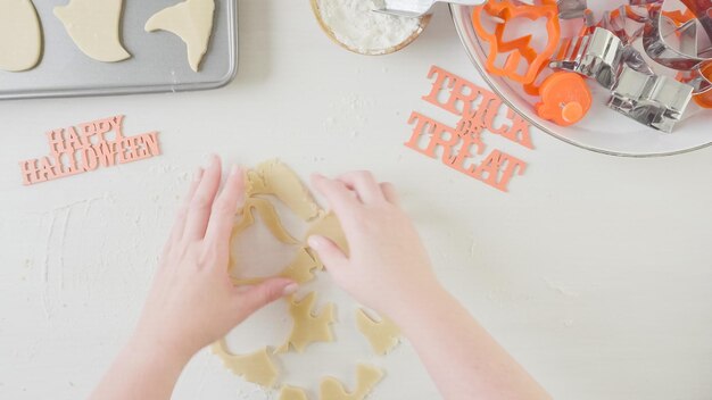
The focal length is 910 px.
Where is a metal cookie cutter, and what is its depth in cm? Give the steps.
Position in the image: (651, 99)
Edges: (612, 90), (686, 107)
Apparent span = √((686 − 612)² + (107 − 90)²) = 76 px
Actual span ≈ 6.5 cm
Distance from the camera = focal length × actual span ÷ apparent span = 910 × 6.5 ÷ 76 = 77.8 cm
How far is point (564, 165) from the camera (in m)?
0.845
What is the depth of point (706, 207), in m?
0.852
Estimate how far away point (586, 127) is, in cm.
81.9
